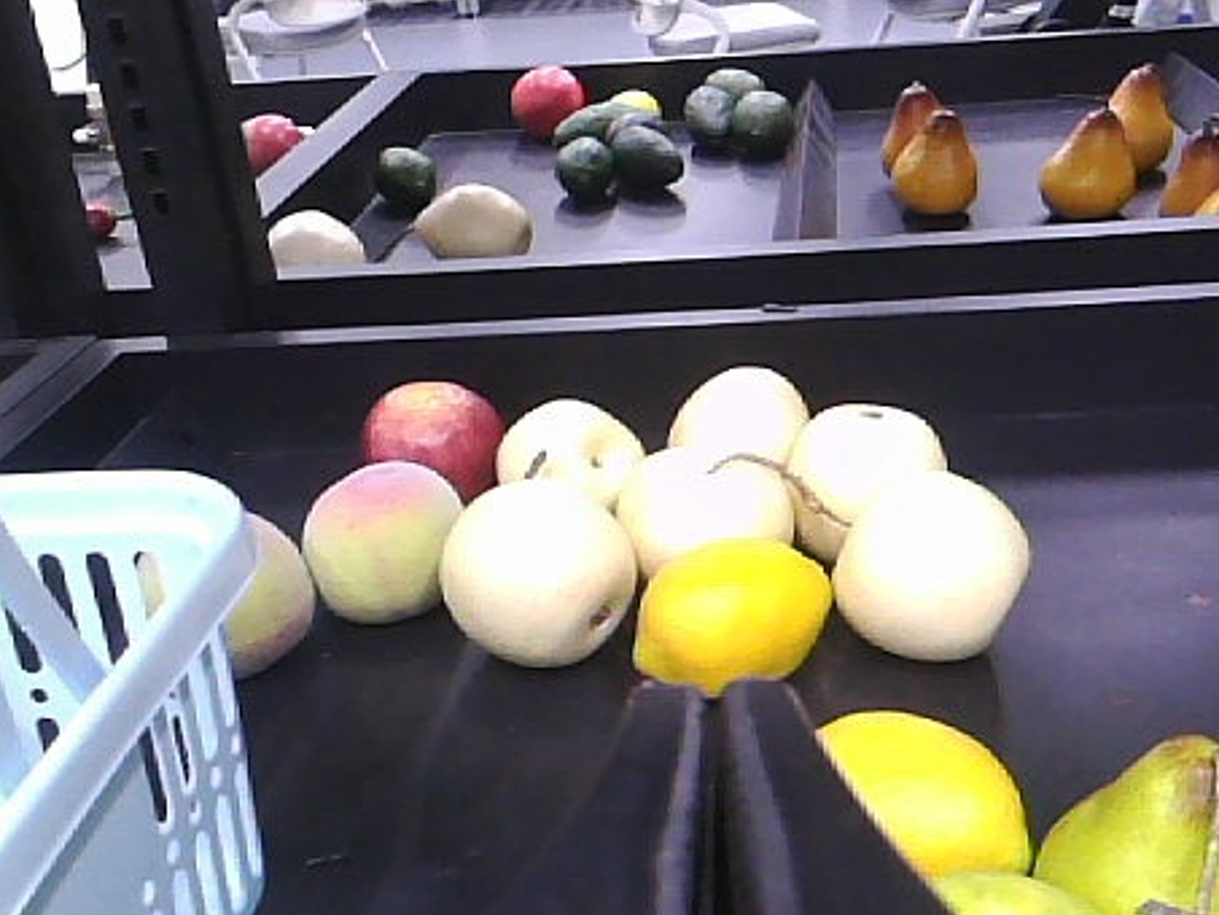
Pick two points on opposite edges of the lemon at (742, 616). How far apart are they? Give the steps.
Real span ≈ 7.7 cm
Endpoints: (647, 590), (820, 639)
Span in pixels = √((820 − 647)² + (639 − 590)²) = 180 px
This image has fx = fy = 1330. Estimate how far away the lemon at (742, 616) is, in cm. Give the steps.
Depth = focal length × real span ÷ span in pixels = 1330 × 7.7 ÷ 180 = 56.9 cm
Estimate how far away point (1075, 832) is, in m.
0.42
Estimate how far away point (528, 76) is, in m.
1.49
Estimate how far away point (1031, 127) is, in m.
1.41
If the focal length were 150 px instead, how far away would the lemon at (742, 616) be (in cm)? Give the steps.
Depth = focal length × real span ÷ span in pixels = 150 × 7.7 ÷ 180 = 6.4 cm
